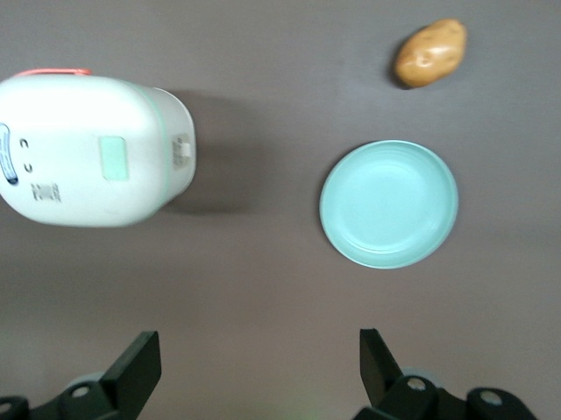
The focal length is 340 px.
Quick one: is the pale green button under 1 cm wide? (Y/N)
N
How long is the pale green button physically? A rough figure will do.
4 cm
